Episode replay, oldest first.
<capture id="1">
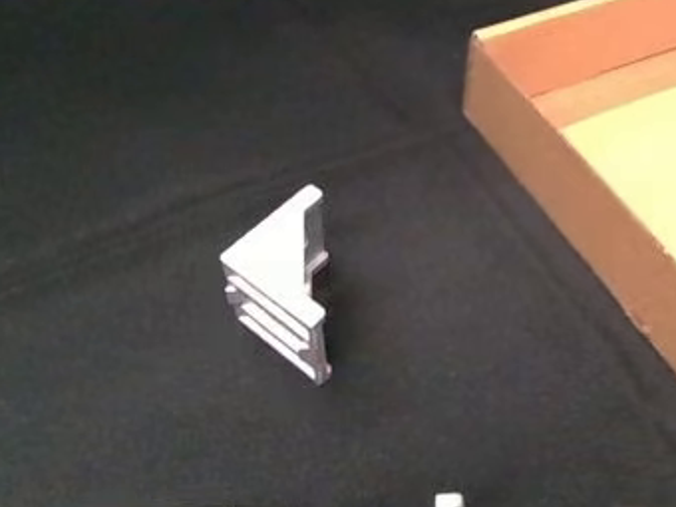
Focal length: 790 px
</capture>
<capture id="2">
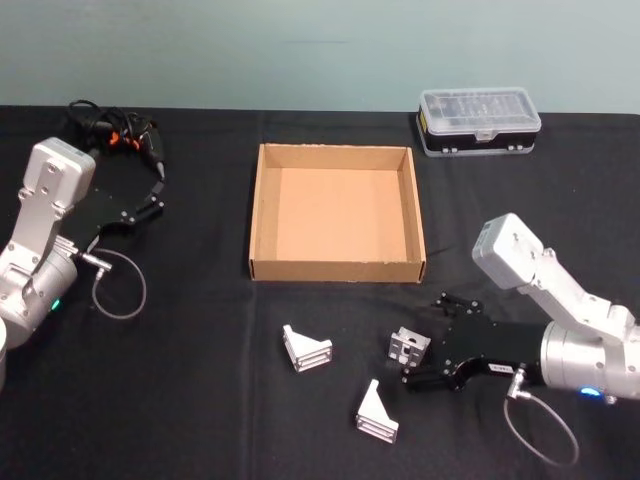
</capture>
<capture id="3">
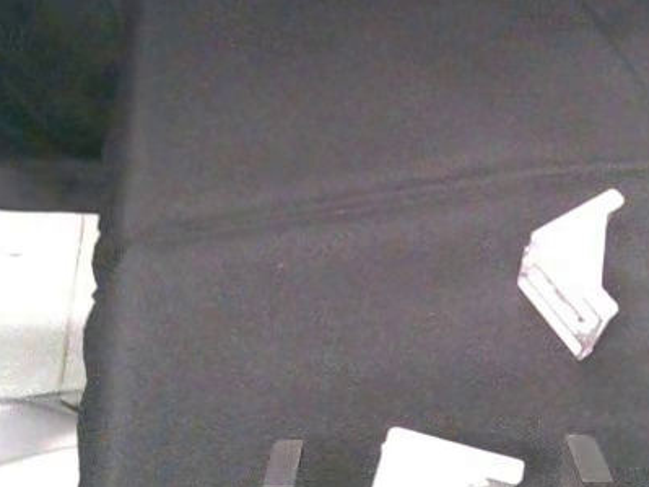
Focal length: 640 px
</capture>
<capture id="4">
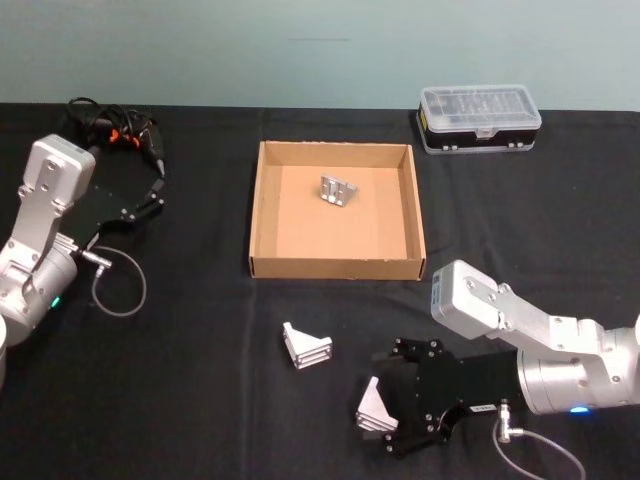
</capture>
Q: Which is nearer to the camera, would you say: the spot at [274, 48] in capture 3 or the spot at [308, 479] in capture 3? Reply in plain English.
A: Checking the spot at [274, 48] in capture 3 against the spot at [308, 479] in capture 3, the one with less depth is the spot at [308, 479] in capture 3.
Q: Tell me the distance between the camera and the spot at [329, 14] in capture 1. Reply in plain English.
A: The spot at [329, 14] in capture 1 lies at roughly 36.4 centimeters from the camera.
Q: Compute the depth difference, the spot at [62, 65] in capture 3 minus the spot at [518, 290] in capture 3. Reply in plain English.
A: Taking the spot at [518, 290] in capture 3 as the reference, the spot at [62, 65] in capture 3 is farther away by 81.5 centimeters.
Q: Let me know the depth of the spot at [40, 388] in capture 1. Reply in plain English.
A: The spot at [40, 388] in capture 1 lies at roughly 24.8 centimeters from the camera.
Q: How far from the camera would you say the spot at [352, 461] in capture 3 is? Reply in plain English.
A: Relative to the camera, the spot at [352, 461] in capture 3 sits at a depth of 21.4 centimeters.
